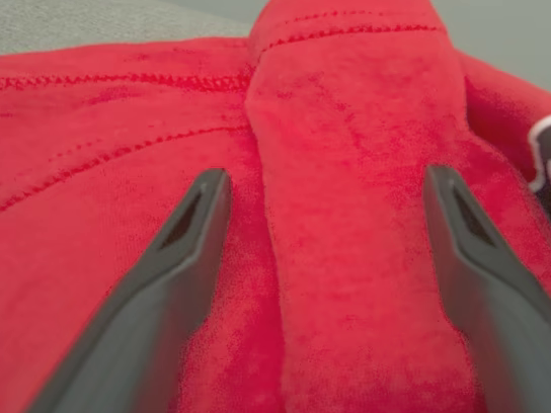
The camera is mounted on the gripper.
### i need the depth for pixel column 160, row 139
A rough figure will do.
127 mm

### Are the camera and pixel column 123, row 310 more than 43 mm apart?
yes

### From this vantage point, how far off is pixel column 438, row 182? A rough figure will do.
96 mm

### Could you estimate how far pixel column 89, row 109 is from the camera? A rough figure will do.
134 mm

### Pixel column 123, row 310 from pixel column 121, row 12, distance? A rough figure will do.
241 mm

